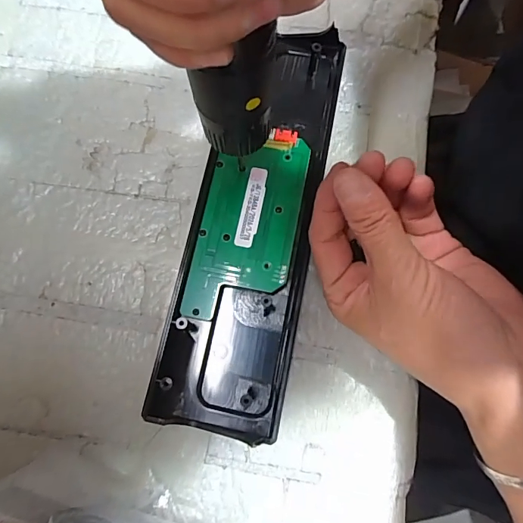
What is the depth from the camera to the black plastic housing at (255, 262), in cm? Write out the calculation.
Edges: (299, 34), (207, 431)
True span parallel to the image plane ≈ 23.7 cm
Span in pixels = √((299 - 207)² + (431 - 34)²) = 408 px
Focal length ≈ 420 px
Depth = focal length · true span / span in pixels = 420 · 23.7 / 408 = 24.4 cm
